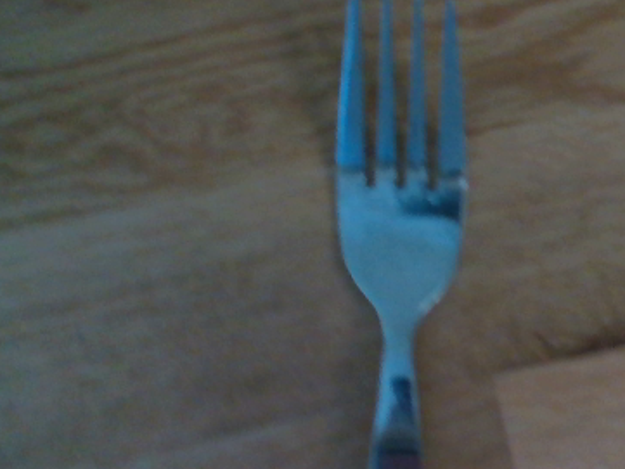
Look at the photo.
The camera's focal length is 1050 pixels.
Please tell me the depth of the fork at (x=397, y=357) as seen from the camera.
Answer: Close to 22.3 cm.
Please tell me the depth of the spot at pixel (x=234, y=125) as seen from the camera.
Answer: Close to 23.6 cm.
Please tell me the depth of the spot at pixel (x=258, y=286) as seen from the camera.
Answer: Close to 23.2 cm.
Please tell me the depth of the spot at pixel (x=279, y=163) as seen from the camera.
Answer: Close to 23.4 cm.
Please tell me the depth of the spot at pixel (x=395, y=388) as seen from the camera.
Answer: Close to 22.1 cm.
Please tell me the depth of the spot at pixel (x=101, y=77) as seen from the camera.
Answer: Close to 23.9 cm.
For this image, determine the depth of the spot at pixel (x=402, y=443).
Answer: Roughly 21.7 cm.
Estimate the camera's range to the spot at pixel (x=457, y=383).
Answer: Maybe 22.7 cm.
